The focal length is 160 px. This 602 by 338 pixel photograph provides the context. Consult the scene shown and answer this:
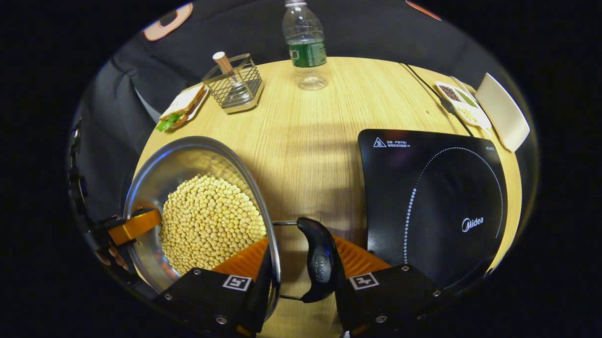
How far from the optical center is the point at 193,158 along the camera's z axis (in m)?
0.149

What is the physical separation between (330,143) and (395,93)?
0.196m

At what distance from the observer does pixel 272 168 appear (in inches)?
7.76

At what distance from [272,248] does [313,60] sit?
282mm

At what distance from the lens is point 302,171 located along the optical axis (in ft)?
0.621

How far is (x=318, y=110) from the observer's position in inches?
9.10

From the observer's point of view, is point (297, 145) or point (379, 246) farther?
point (297, 145)

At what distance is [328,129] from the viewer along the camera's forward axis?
0.211 meters

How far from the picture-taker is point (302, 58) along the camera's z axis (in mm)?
192

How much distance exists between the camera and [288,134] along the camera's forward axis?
21.8 cm

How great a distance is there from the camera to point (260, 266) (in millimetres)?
80

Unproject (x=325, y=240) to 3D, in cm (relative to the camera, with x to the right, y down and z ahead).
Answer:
(1.8, 6.2, 10.7)

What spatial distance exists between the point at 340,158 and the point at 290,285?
18.2 cm

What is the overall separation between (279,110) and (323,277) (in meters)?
0.257

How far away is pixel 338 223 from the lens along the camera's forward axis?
0.511 feet

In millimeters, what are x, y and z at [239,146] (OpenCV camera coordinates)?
(-92, -38, 222)

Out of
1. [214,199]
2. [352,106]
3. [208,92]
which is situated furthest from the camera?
[208,92]

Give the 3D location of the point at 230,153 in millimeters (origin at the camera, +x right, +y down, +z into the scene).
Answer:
(-58, -14, 120)

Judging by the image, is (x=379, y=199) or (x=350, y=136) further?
(x=350, y=136)

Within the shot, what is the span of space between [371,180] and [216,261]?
18.4 cm

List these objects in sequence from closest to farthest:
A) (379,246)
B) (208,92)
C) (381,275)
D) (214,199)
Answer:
1. (381,275)
2. (379,246)
3. (214,199)
4. (208,92)

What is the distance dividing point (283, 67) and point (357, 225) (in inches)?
16.49

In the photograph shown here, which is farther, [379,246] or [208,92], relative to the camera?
[208,92]
